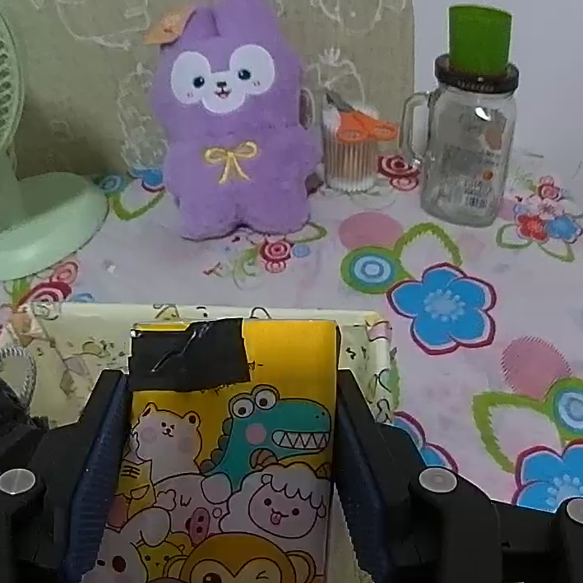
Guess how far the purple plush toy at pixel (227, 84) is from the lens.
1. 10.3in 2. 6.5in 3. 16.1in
3
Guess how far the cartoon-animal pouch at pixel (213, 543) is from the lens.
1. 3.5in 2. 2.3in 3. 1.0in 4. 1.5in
1
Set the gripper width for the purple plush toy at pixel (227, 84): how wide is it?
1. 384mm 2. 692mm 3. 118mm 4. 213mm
3
